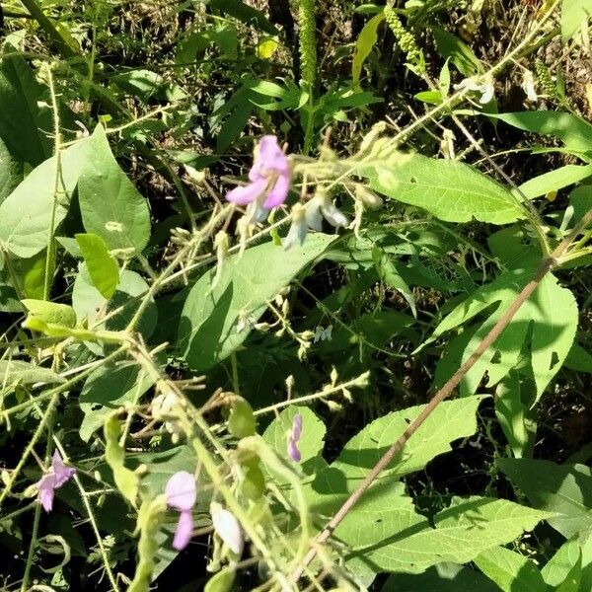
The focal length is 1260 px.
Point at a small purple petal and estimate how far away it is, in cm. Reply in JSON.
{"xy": [268, 159], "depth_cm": 24.5}
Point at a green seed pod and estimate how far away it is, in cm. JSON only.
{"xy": [241, 418], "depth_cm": 24.2}
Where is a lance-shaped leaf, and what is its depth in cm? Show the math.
Pixel: (382, 440)
Edges: (311, 493), (481, 401)
Apparent span = sqrt((481 - 311)**2 + (493 - 401)**2) = 193 px
Physical span ~ 5.4 cm
Depth = focal length * physical span / apparent span = 1260 * 5.4 / 193 = 35.3 cm
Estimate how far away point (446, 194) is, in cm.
36.9
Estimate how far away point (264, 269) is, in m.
0.343
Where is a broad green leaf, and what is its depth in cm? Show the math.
Pixel: (423, 543)
Edges: (336, 537), (548, 515)
Apparent span = sqrt((548 - 336)**2 + (537 - 515)**2) = 213 px
Physical span ~ 5.7 cm
Depth = focal length * physical span / apparent span = 1260 * 5.7 / 213 = 33.7 cm
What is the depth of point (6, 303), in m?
0.391
